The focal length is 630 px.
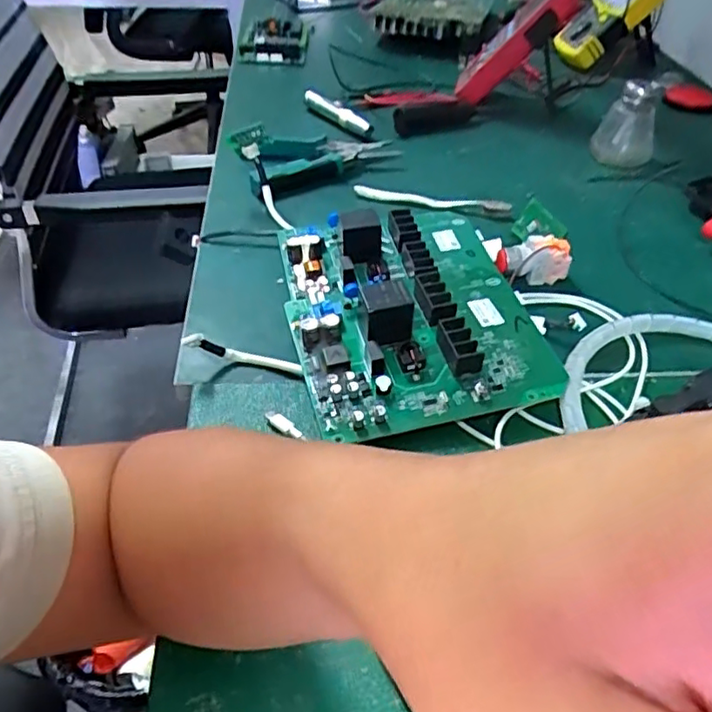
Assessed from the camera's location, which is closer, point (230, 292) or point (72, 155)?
point (230, 292)

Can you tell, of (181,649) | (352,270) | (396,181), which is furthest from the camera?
(396,181)

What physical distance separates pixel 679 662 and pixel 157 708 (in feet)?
0.988

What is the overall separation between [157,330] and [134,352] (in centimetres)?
10.6

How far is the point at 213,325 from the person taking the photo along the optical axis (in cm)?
53.5

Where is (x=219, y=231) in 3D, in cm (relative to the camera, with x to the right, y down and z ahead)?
(-13.9, -12.7, 64.1)

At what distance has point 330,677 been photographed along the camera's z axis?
12.72 inches

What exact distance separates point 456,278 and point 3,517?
40.4 cm

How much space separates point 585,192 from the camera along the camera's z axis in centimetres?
76.1

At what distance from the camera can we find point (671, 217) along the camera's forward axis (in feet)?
2.196

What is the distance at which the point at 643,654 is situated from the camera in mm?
83

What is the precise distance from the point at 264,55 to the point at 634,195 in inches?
26.17

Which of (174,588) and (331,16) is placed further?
(331,16)

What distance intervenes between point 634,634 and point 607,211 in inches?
26.44

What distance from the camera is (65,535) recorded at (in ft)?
0.850

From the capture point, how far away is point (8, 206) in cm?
86.5

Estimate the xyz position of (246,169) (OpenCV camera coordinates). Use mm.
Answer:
(-125, -214, 720)

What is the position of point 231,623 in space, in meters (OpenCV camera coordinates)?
(-0.048, 0.103, 0.241)

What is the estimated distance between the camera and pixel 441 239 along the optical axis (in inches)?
23.99

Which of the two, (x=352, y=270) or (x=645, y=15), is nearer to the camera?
(x=352, y=270)

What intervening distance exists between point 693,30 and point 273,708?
143.7cm

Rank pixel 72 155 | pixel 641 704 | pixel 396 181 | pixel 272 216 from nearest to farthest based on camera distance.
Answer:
pixel 641 704 < pixel 272 216 < pixel 396 181 < pixel 72 155

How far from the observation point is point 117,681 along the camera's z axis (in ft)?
2.765
